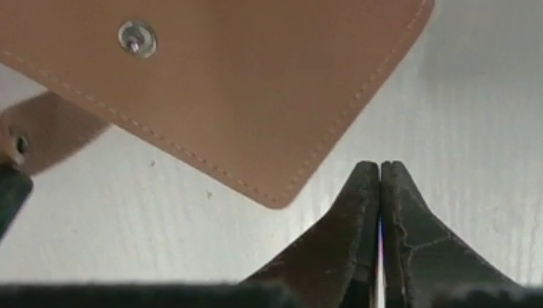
<question>closer one? point (392,132) / point (93,100)</question>
<answer>For point (392,132) versus point (93,100), closer to the camera is point (93,100).</answer>
<question>camera to point (418,125) distance pls</question>
<answer>The scene depth at point (418,125) is 6.8 in.</answer>
<question>From where this photo was taken, how far away is point (403,191)?</question>
<answer>Point (403,191) appears at a camera distance of 4.6 in.</answer>
<question>Out of point (295,42) and point (487,161), which is closer in?</question>
<answer>Depth-wise, of point (295,42) and point (487,161), the nearer is point (295,42).</answer>
<question>From this vantage point, how far off is point (516,100)?</question>
<answer>The distance between the lens and point (516,100) is 6.2 in.</answer>
